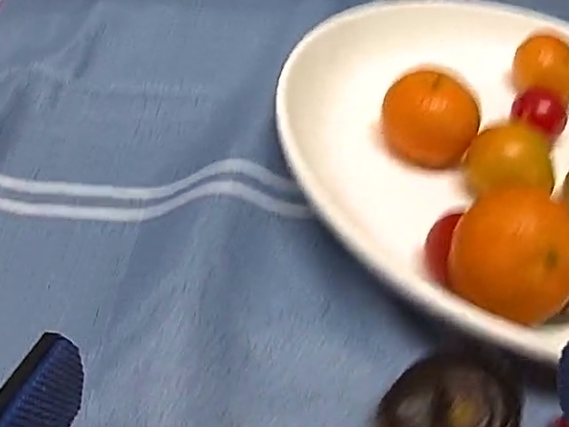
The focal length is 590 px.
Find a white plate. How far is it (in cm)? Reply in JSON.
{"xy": [372, 201], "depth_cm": 24.9}
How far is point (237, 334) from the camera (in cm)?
19.6
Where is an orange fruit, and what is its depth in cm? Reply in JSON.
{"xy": [431, 114], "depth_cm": 24.8}
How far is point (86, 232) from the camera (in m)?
0.22
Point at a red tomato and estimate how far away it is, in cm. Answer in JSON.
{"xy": [537, 106], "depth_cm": 27.9}
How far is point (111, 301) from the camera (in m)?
0.20
